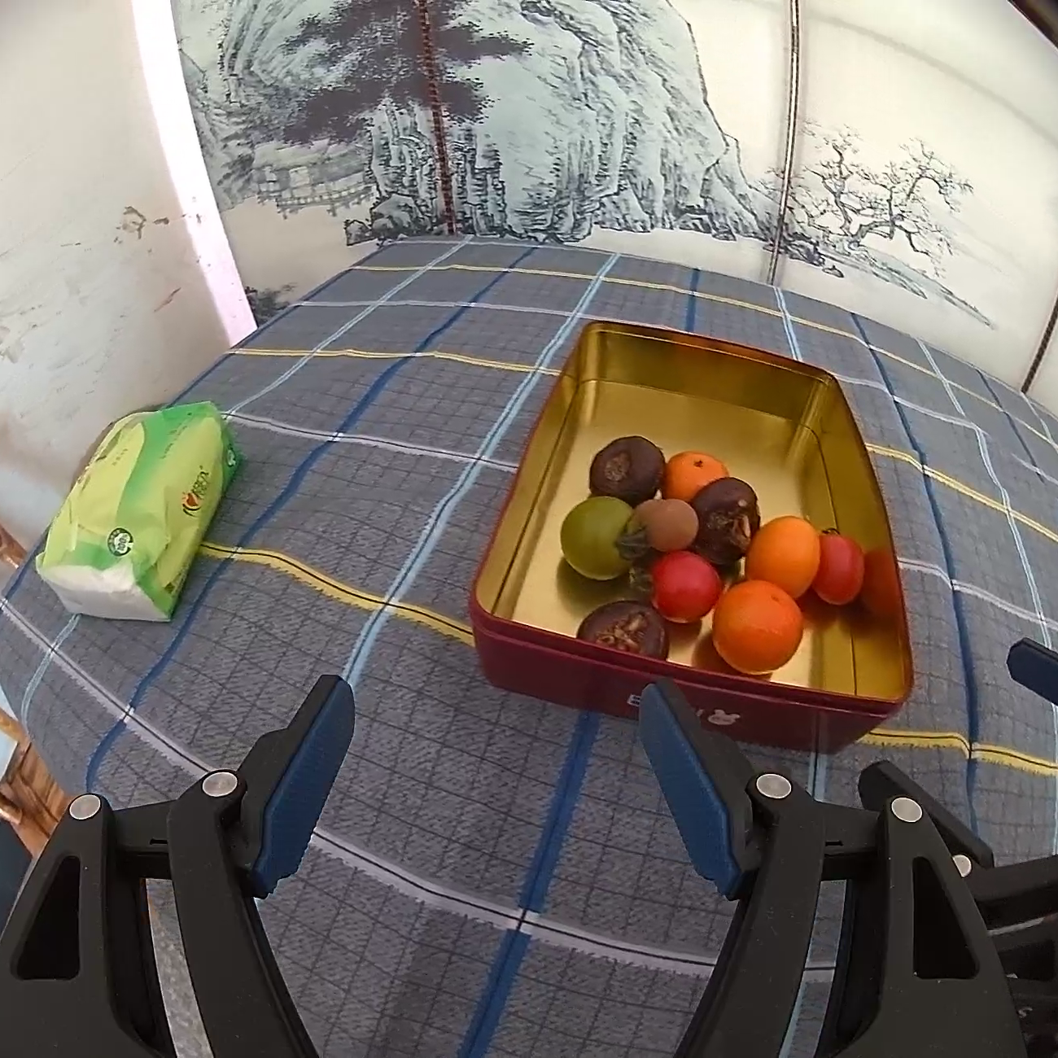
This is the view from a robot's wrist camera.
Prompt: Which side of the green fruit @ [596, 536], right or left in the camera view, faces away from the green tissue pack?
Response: right

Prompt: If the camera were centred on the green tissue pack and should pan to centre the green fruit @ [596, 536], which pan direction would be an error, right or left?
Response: left

